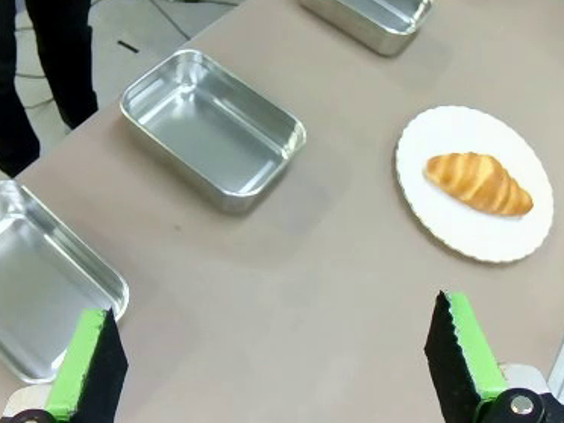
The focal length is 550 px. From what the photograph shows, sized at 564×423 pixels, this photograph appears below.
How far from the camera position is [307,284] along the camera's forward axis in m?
0.56

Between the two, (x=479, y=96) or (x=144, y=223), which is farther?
(x=479, y=96)

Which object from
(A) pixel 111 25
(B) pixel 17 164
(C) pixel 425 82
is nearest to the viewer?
(C) pixel 425 82

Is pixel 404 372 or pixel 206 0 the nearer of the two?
pixel 404 372

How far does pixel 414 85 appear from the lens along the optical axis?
28.94 inches

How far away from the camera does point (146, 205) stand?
56.5 cm

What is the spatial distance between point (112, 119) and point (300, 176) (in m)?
0.23

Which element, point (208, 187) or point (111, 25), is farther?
point (111, 25)

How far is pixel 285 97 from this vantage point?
677 millimetres

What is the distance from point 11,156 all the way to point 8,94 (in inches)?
9.47

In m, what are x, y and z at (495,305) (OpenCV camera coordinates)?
(0.247, 0.111, 0.600)

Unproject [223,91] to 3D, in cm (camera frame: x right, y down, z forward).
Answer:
(-6.6, -13.7, 61.9)

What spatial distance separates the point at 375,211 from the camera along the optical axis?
0.62 m

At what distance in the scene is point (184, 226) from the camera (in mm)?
564

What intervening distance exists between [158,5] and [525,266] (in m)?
1.73

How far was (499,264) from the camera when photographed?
2.053ft

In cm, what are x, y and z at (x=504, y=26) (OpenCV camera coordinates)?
(38.6, -30.8, 85.4)

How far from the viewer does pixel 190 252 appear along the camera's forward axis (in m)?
0.55

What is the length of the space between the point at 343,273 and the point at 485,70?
42.7cm

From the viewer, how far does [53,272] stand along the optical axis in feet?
1.68

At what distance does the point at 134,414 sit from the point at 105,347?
384mm

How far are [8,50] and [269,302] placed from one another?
849mm

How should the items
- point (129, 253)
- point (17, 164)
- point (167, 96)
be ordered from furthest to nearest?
point (17, 164)
point (167, 96)
point (129, 253)
